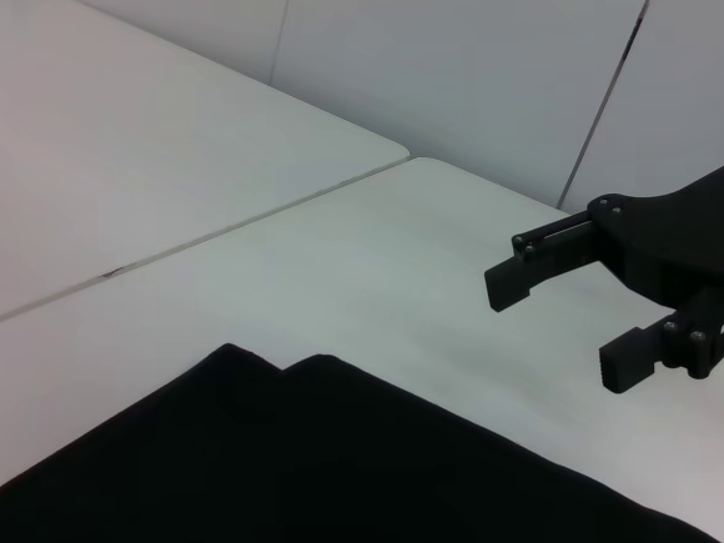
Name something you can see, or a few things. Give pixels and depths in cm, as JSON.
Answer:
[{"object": "shirt", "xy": [332, 491], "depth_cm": 32.7}, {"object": "pale wall", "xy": [456, 40], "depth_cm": 81.4}]

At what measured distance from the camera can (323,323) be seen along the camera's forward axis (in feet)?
1.544

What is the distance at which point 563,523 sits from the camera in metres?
0.346

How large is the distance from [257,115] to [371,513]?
0.552 metres

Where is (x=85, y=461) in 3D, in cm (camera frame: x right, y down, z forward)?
(-11.4, 7.8, 31.4)

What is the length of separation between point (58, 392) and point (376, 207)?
0.369 metres

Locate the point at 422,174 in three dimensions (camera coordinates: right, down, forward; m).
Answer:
(0.062, -0.101, 0.785)

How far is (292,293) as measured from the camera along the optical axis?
0.492 meters

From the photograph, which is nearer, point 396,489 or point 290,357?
point 396,489

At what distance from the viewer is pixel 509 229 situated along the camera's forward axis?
713mm

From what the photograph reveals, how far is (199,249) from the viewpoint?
0.507 meters

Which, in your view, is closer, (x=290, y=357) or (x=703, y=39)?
(x=290, y=357)

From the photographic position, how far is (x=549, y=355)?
0.519 metres

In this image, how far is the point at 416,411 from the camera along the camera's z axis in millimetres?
387

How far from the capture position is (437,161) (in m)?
0.839

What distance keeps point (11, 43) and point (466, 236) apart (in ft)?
1.621

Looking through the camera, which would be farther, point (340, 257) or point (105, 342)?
point (340, 257)

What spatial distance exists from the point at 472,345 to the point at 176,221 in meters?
0.221
